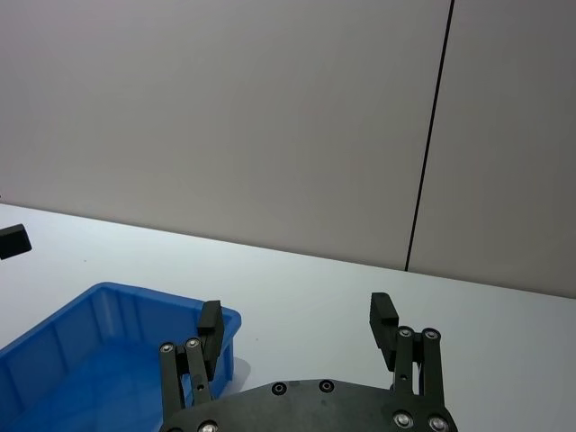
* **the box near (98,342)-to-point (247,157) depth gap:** 7.6 in
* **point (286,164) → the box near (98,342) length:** 14.2 in
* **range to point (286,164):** 22.7 in
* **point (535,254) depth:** 20.0 in
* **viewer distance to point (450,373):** 15.2 in
